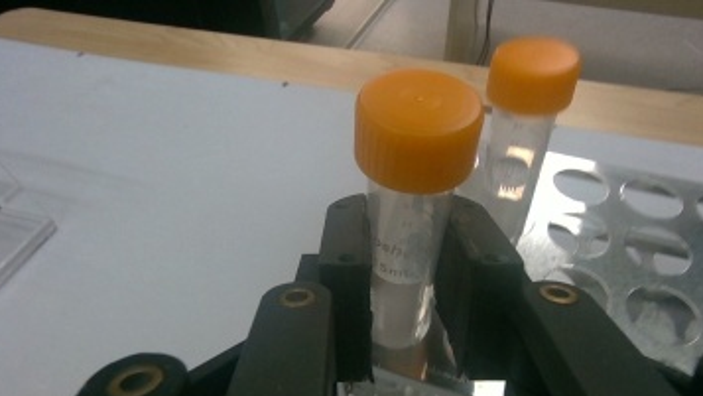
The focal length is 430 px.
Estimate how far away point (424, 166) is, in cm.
6.7
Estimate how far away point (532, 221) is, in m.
0.138
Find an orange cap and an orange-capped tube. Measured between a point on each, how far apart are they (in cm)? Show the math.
Orange cap: at (536, 62), depth: about 10.0 cm
Orange-capped tube: at (420, 162), depth: about 6.7 cm
Gap in the image plane: about 4.3 cm
Depth gap = 10.0 - 6.7 = 3.3 cm
Distance = sqrt(gap in the image plane^2 + depth gap^2) = sqrt(4.3^2 + 3.3^2) = 5.4 cm
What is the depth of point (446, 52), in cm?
148.4
